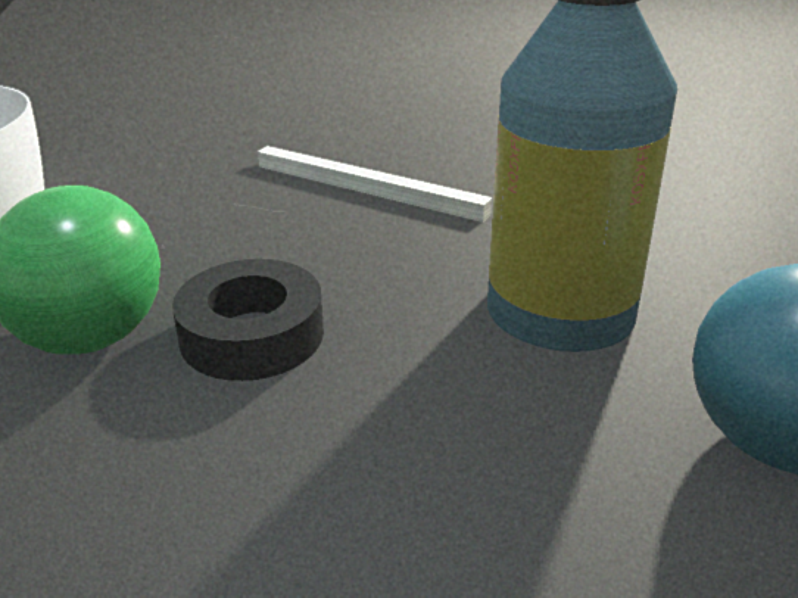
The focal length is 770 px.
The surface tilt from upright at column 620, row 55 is 32°.
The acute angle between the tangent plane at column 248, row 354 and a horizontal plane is 90°.
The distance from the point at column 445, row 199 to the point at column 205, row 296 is 15.1 centimeters.
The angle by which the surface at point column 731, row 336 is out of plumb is 27°.
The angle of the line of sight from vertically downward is 57°.
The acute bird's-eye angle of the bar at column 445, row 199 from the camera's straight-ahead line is 60°.
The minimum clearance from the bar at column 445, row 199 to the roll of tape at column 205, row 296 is 10.8 centimeters.
